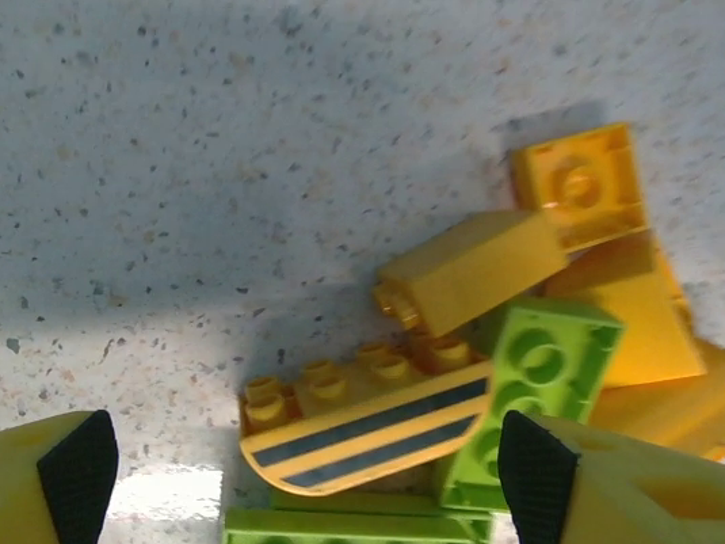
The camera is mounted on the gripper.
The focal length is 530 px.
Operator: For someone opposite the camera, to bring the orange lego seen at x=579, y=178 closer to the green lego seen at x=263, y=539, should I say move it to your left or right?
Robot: right
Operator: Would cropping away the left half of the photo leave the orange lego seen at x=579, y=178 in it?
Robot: yes
